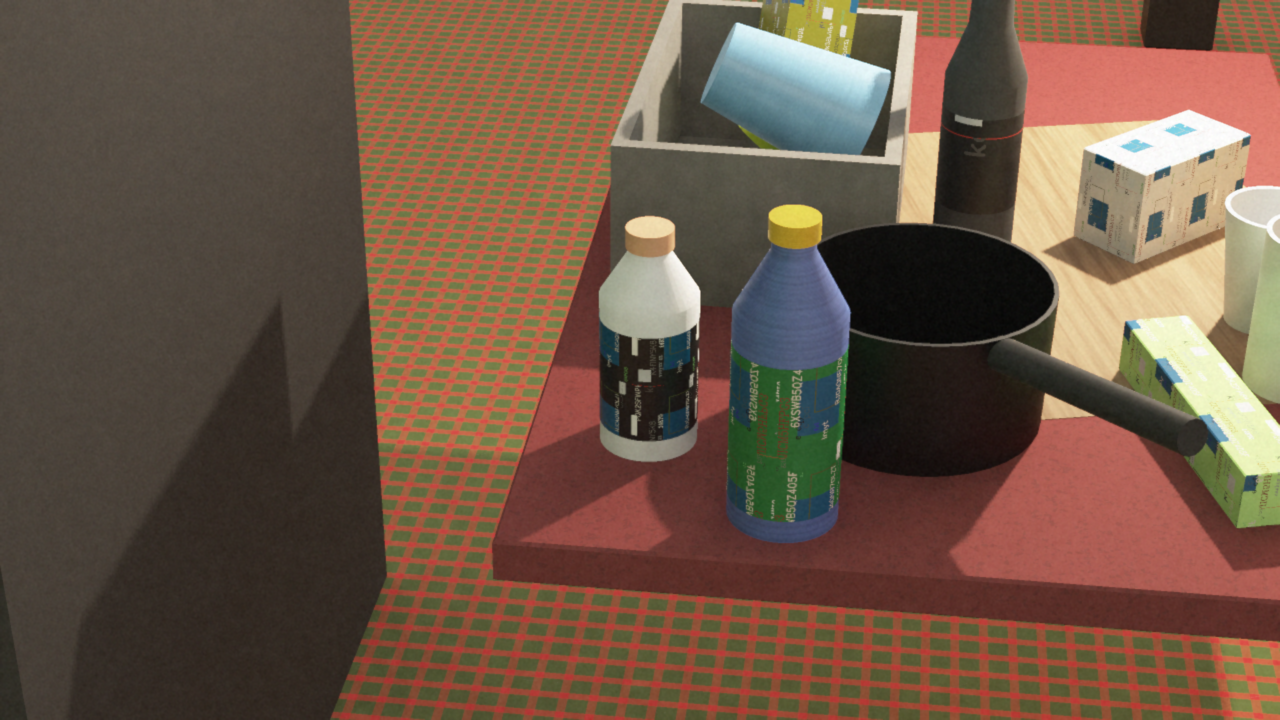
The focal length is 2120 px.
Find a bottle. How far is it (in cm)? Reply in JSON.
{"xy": [649, 348], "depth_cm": 130.0}
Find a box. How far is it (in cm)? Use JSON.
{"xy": [1159, 185], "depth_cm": 156.0}
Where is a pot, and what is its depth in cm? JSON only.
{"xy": [970, 383], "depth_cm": 129.4}
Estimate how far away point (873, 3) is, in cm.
400.2
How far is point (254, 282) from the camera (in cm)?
180.4
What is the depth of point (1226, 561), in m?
1.249
